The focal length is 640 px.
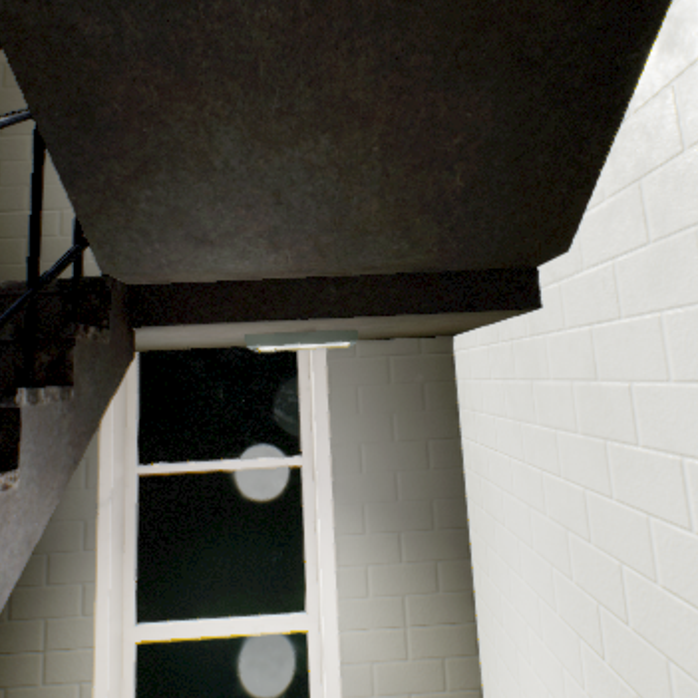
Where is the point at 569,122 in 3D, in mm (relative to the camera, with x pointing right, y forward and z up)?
(579, 1604, 600)

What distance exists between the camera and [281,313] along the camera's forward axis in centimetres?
230

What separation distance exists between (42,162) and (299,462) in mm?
2726

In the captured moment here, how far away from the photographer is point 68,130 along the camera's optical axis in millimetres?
1518

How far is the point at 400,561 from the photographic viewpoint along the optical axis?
388 cm

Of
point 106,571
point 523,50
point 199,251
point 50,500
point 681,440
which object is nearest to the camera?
point 523,50

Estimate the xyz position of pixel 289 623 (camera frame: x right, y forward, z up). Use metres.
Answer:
(-0.35, 4.00, -1.55)

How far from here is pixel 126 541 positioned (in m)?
3.97

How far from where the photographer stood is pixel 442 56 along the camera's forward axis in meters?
1.41

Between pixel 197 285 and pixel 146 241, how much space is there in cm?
43

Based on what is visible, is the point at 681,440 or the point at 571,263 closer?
the point at 681,440

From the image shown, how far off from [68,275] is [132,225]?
2.31 metres

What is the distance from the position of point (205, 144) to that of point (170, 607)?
126 inches

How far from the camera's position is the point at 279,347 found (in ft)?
10.6

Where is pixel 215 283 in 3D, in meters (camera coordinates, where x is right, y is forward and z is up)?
(-0.49, 2.30, 0.25)

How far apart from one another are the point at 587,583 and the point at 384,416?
1.84 m

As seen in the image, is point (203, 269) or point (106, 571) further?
point (106, 571)

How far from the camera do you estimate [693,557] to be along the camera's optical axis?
155cm

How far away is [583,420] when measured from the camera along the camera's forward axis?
208cm

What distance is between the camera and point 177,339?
2975 millimetres

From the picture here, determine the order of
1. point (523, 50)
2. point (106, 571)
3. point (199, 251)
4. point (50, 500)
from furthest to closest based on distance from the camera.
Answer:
1. point (106, 571)
2. point (199, 251)
3. point (50, 500)
4. point (523, 50)

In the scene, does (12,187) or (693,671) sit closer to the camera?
(693,671)

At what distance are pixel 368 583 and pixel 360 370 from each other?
119cm
